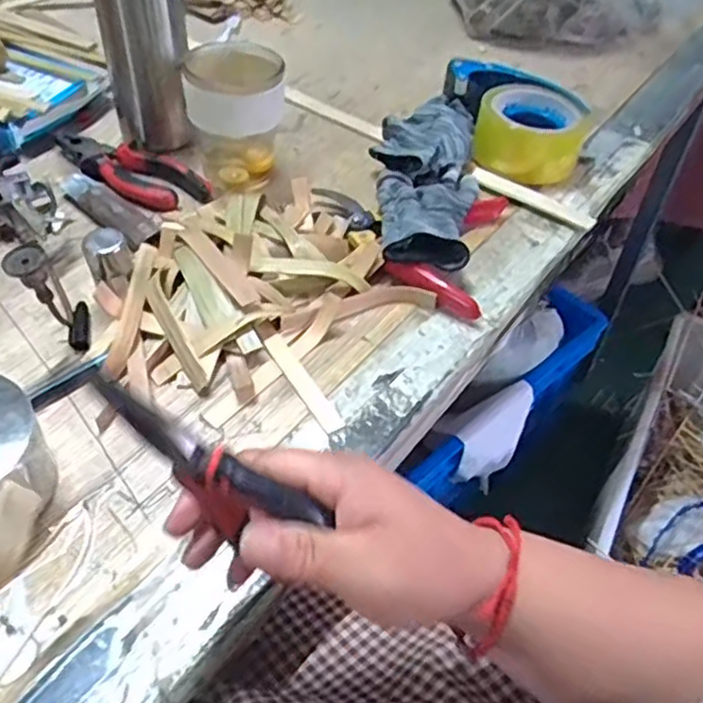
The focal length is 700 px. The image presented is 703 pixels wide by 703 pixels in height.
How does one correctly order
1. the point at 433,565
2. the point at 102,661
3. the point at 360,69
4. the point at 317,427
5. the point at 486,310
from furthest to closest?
the point at 360,69 > the point at 486,310 > the point at 317,427 > the point at 102,661 > the point at 433,565

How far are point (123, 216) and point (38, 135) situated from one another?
152mm

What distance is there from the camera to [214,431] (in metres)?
0.47

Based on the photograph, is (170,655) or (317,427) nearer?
(170,655)

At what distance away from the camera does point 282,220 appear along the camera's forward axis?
1.920 ft

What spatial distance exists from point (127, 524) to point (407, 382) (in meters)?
0.21

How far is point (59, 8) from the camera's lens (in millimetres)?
875

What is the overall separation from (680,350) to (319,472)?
981 millimetres

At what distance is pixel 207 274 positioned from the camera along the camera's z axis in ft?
1.73

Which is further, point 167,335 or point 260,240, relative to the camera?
point 260,240

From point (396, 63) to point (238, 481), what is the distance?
2.052 feet

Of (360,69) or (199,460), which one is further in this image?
(360,69)

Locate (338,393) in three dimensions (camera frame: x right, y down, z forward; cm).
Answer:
(-0.9, 3.0, 49.3)

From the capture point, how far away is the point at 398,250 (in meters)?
0.55

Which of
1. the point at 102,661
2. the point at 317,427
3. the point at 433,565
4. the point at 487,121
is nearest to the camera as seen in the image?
the point at 433,565

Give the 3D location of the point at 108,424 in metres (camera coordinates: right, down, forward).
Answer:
(-0.162, 0.049, 0.465)

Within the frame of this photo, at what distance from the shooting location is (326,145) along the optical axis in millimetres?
703

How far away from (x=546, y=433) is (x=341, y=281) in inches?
23.81

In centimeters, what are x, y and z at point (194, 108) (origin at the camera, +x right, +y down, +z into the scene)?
(-13.3, -20.6, 59.2)

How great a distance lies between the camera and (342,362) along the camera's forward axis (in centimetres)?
51.0

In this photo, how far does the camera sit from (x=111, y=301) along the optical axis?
19.69 inches

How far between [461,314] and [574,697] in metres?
0.29

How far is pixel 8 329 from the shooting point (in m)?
0.52
